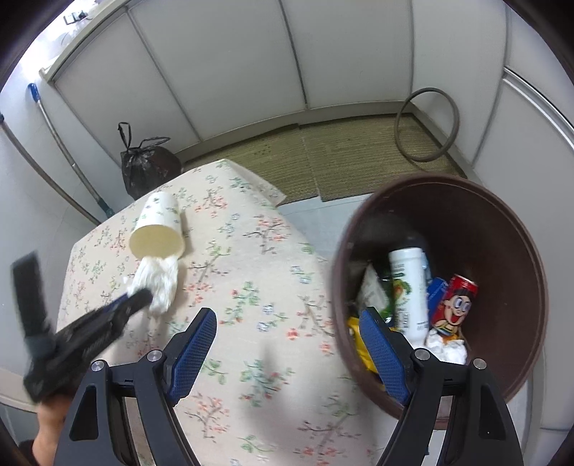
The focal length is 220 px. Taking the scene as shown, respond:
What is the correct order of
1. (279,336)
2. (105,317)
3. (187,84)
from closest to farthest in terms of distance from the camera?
(105,317)
(279,336)
(187,84)

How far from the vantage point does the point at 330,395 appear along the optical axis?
15.9cm

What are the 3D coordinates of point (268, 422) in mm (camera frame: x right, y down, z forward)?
(-18, 156, 157)

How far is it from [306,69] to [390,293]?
656 millimetres

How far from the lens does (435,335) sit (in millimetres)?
252

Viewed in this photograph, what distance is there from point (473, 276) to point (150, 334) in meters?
0.453

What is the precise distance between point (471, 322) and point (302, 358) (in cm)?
28.1

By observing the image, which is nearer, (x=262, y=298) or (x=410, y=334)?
(x=262, y=298)

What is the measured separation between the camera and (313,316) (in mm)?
195

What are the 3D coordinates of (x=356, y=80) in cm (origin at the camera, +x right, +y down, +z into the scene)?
(22.5, -56.1, 54.3)

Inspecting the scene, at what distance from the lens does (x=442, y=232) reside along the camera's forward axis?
9.92 inches

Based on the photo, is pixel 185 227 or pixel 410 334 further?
pixel 185 227

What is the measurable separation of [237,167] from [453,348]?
42.6 centimetres

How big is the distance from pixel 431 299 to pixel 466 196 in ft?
0.543

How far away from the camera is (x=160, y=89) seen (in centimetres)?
46.1

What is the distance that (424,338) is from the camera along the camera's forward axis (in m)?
0.245

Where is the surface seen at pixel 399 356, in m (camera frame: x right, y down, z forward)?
(0.042, 0.040, 0.070)

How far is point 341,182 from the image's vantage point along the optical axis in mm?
584

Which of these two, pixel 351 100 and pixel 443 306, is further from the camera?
pixel 351 100

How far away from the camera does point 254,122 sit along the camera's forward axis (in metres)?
0.677

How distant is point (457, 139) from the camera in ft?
1.414

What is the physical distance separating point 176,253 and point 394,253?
283mm

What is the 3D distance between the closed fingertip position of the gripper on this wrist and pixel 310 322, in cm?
7.2

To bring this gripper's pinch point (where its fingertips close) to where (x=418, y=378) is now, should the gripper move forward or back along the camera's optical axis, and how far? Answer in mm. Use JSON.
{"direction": "back", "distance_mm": 71}

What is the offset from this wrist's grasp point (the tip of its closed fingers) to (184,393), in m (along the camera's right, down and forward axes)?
(-0.040, 0.016, -0.066)

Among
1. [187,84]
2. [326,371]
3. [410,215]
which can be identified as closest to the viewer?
[326,371]

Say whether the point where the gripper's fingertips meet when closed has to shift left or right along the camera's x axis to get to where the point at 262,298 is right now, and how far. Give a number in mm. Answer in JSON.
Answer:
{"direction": "left", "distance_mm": 27}
